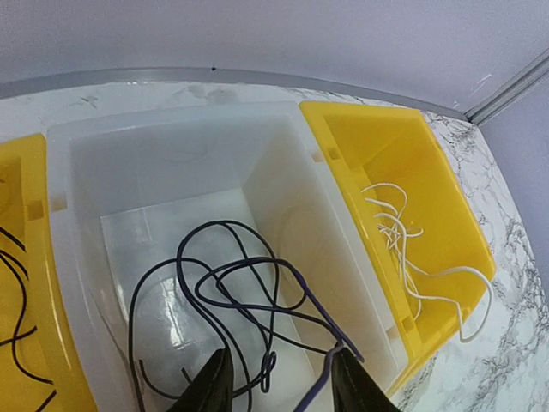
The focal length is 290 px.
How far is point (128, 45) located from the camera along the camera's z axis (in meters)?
0.195

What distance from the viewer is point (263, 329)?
0.552 feet

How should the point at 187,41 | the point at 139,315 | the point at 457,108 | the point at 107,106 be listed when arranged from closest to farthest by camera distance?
1. the point at 139,315
2. the point at 107,106
3. the point at 187,41
4. the point at 457,108

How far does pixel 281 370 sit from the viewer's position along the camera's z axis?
0.537 feet

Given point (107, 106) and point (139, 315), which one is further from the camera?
point (107, 106)

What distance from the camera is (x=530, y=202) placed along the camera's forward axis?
0.432 meters

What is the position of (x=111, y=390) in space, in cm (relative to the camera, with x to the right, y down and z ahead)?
(-5.2, 5.5, 6.7)

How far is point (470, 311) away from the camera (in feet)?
0.605

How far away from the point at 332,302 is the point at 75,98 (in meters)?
0.231

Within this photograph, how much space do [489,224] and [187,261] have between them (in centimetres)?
39.4

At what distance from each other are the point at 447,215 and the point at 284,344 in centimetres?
15.2

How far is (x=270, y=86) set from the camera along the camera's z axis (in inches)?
10.21

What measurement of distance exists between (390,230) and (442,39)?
0.894 feet

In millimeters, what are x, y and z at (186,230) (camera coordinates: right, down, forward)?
(-58, 12, 173)

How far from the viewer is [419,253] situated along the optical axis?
0.733 feet

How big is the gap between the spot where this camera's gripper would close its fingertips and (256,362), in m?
0.079

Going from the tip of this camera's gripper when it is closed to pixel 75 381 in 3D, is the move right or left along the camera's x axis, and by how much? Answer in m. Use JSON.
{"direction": "left", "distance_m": 0.065}

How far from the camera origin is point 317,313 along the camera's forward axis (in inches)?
6.31

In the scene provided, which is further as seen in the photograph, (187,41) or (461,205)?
(187,41)

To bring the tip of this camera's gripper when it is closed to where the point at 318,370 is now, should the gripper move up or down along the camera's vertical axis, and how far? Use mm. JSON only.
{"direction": "down", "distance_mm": 50}

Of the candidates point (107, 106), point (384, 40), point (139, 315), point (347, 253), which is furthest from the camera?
point (384, 40)

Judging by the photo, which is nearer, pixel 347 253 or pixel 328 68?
pixel 347 253

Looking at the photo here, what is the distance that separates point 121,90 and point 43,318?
18.9 centimetres

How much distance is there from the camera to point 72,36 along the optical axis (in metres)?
0.161

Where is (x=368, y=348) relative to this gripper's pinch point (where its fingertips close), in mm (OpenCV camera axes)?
(40, 10, 26)

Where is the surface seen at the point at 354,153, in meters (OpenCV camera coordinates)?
(0.058, -0.045, 0.216)

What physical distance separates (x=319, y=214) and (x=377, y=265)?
36 millimetres
